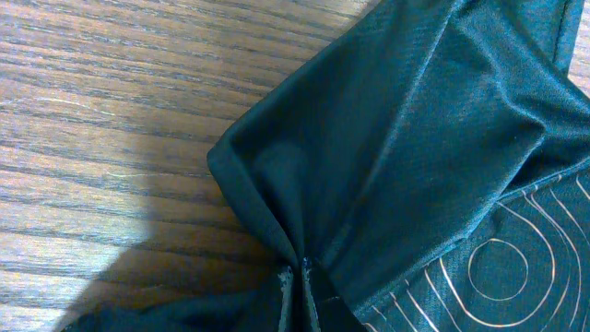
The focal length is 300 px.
How far is point (206, 186) from me, looking through this camera? In metres, please. Number only.
0.110
For this photo, is point (399, 170) or point (107, 248) closer to the camera?
point (107, 248)
I want to know how far point (386, 284) is from the camera. In metres, please. Number only.
0.118
What is the Euclidean distance between point (206, 186) and point (399, 170)? In metres, please. Number only.
0.078
Along the viewing direction, how far away is point (213, 71)? In metres, please. Number only.
0.110
